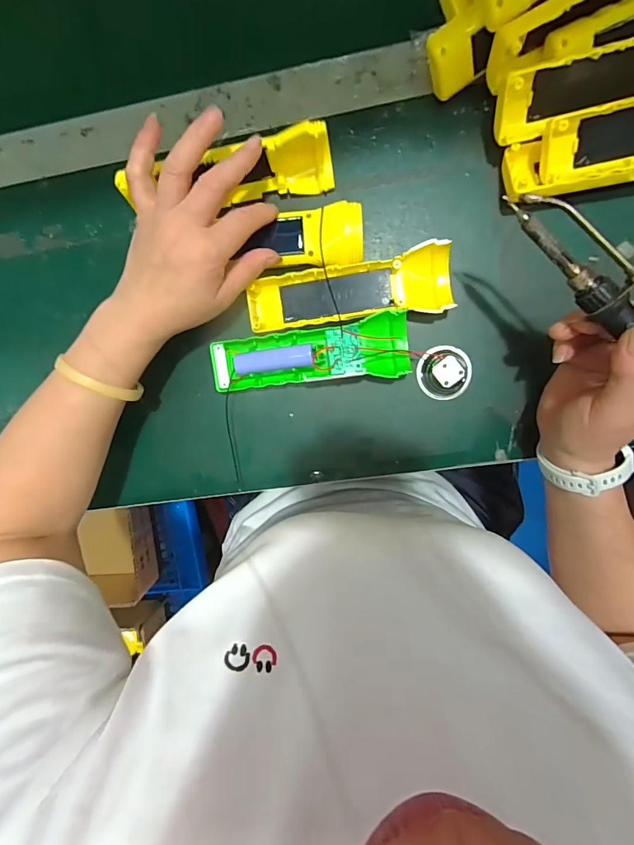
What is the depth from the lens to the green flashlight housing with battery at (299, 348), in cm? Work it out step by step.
Edge pixels: (211, 362), (408, 342)
Real span parallel to the image plane ≈ 16.5 cm
Span in pixels = √((408 − 211)² + (362 − 342)²) = 198 px
Focal length ≈ 400 px
Distance from the camera = focal length × real span ÷ span in pixels = 400 × 16.5 ÷ 198 = 33.3 cm
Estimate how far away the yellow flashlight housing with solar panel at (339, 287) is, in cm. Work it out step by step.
Edge pixels: (246, 297), (449, 275)
Real span parallel to the image plane ≈ 16.6 cm
Span in pixels = √((449 − 246)² + (297 − 275)²) = 204 px
Distance from the camera = focal length × real span ÷ span in pixels = 400 × 16.6 ÷ 204 = 32.5 cm
